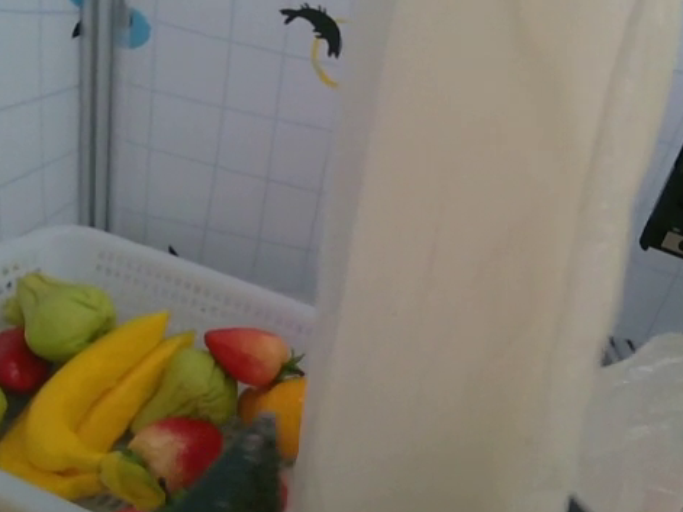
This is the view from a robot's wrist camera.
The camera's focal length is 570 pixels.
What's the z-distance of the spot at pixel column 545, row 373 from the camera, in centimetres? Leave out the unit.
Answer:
6.3
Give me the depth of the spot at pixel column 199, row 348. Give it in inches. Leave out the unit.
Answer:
21.2
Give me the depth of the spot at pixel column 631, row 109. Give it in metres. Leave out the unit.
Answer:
0.062
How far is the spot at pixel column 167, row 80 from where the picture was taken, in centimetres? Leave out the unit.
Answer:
72.8
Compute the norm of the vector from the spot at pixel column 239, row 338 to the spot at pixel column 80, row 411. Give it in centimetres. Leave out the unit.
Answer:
12.8
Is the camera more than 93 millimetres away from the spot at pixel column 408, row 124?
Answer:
no
